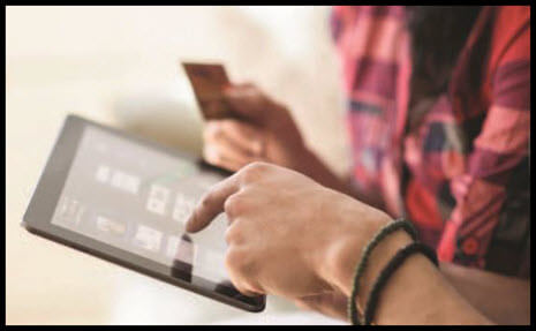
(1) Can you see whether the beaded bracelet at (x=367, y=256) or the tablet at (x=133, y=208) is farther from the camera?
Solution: tablet
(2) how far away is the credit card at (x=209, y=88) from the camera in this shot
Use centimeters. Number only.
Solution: 88.4
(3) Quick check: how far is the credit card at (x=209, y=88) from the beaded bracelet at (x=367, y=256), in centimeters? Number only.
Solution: 27.5
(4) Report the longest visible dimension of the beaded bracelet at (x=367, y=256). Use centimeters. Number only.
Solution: 7.6
